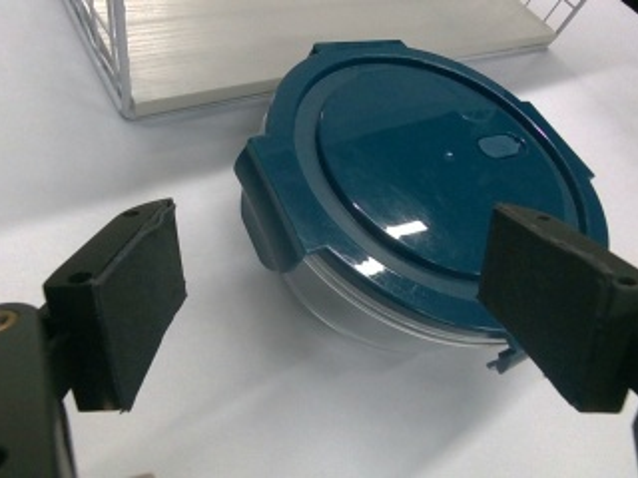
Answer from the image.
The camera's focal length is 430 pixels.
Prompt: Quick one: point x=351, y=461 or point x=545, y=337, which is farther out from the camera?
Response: Point x=351, y=461

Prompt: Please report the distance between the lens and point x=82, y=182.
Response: Approx. 198 mm

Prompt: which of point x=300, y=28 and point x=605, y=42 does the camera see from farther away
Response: Point x=605, y=42

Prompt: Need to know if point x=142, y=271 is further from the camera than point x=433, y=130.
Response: No

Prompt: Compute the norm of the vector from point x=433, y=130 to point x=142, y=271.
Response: Approx. 139 mm

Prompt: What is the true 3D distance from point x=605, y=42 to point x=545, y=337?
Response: Approx. 511 mm

